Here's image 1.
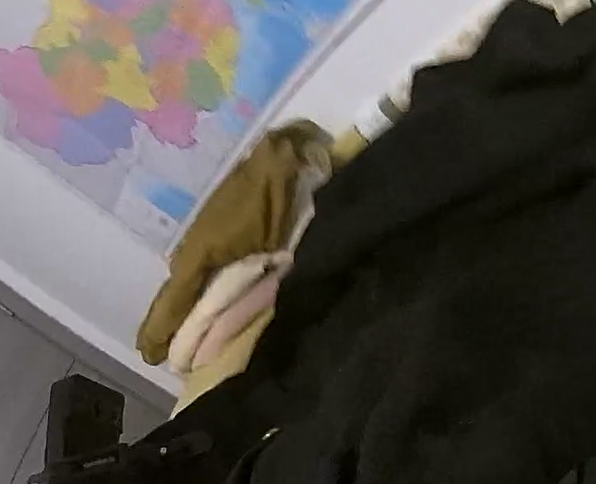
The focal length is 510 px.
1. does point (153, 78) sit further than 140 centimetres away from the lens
no
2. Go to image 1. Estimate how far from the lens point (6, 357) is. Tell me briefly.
I'd estimate 153.2 centimetres.
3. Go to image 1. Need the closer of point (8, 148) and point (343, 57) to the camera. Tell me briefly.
Point (343, 57) is nearer.
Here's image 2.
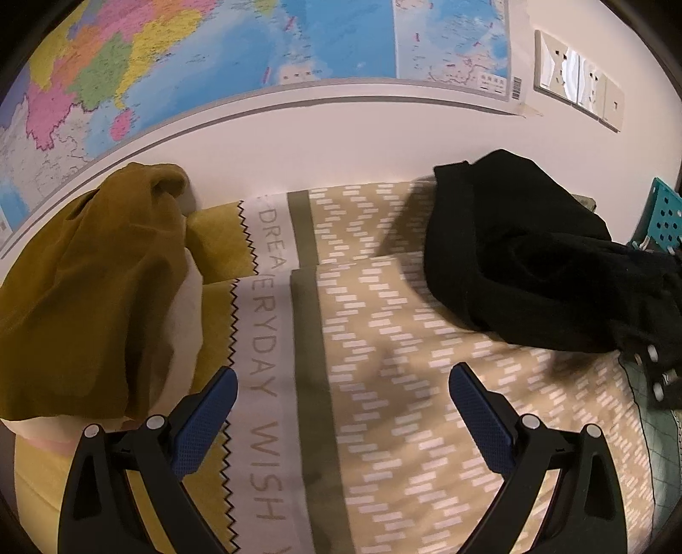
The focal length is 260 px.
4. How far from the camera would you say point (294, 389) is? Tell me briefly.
The camera is 15.4 centimetres from point (294, 389).
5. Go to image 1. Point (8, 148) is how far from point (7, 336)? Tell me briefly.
Looks like 76.4 centimetres.
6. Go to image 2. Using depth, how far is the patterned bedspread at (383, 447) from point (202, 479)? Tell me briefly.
Roughly 11.0 centimetres in a straight line.
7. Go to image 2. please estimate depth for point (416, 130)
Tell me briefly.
Around 19.8 centimetres.
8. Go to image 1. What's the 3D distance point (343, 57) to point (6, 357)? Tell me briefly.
Approximately 151.1 centimetres.
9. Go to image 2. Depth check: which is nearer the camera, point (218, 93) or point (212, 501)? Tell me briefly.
Looks like point (212, 501).
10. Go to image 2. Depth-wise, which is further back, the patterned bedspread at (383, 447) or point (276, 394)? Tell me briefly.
Point (276, 394) is the farther one.
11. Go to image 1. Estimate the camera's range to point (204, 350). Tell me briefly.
About 74.7 centimetres.
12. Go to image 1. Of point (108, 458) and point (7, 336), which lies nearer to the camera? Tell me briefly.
point (108, 458)
